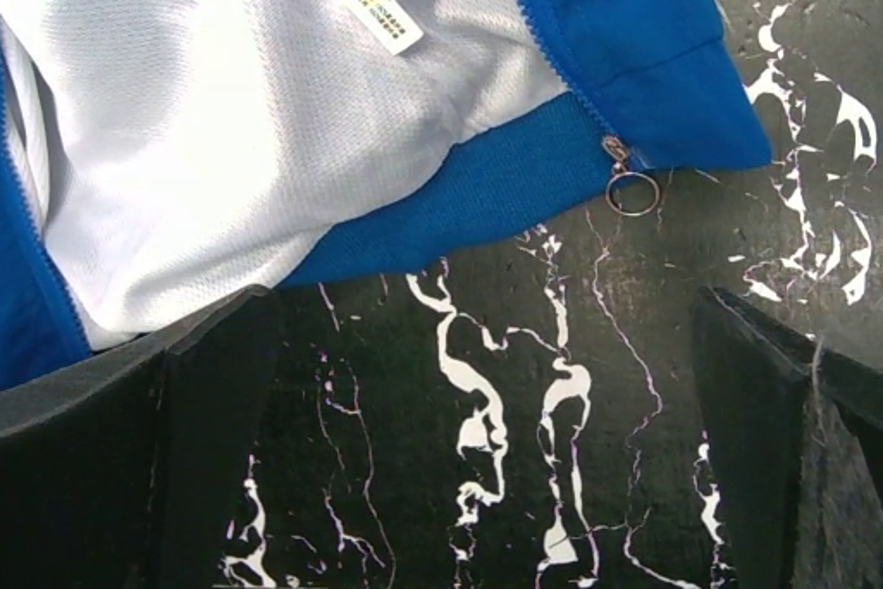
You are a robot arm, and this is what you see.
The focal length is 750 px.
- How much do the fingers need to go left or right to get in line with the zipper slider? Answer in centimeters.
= right: 5
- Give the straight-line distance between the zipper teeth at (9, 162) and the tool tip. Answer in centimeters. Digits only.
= 25
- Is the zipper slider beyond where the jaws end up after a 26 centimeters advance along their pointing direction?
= No.
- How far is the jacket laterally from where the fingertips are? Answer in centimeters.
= left: 8
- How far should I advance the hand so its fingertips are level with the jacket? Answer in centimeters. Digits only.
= 10
